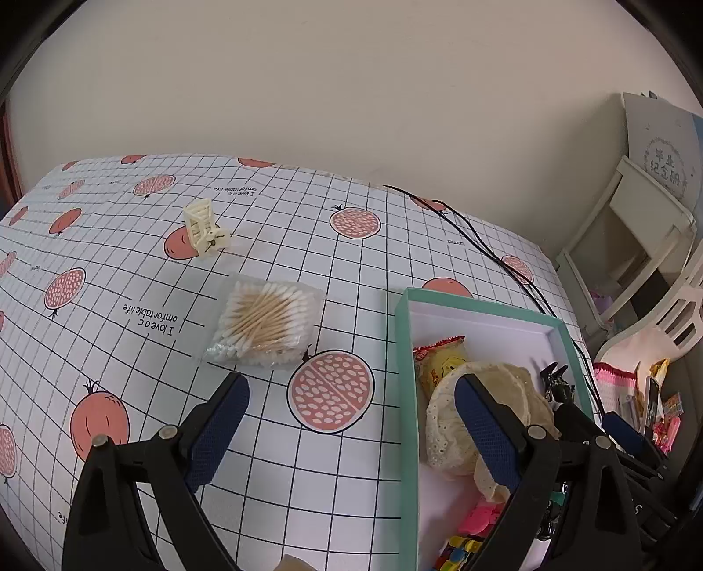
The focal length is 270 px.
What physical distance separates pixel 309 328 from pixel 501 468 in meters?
0.167

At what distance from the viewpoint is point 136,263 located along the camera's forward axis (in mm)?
222

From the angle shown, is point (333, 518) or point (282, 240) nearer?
point (333, 518)

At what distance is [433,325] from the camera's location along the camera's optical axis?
25.1 cm

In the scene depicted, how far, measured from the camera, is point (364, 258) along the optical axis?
0.294m

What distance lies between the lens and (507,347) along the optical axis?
25.5 centimetres

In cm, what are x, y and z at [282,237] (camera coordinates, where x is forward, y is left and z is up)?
(28.8, 7.5, 7.2)

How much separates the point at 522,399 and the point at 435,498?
9.9cm

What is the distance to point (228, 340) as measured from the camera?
0.175 metres

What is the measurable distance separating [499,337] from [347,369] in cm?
17.4

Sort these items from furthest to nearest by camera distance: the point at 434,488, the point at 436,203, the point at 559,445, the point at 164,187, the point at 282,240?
the point at 436,203, the point at 164,187, the point at 282,240, the point at 434,488, the point at 559,445

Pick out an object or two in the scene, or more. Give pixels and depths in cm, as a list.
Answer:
- yellow snack packet (439, 362): 19.9 cm

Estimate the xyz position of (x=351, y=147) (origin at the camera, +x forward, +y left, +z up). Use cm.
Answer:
(40.7, -0.2, 26.3)

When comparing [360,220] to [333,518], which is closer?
[333,518]

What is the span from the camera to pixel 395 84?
0.316 metres

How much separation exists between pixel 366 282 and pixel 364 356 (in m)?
0.083

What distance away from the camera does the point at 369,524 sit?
5.39 inches

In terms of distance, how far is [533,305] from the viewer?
31.7 centimetres
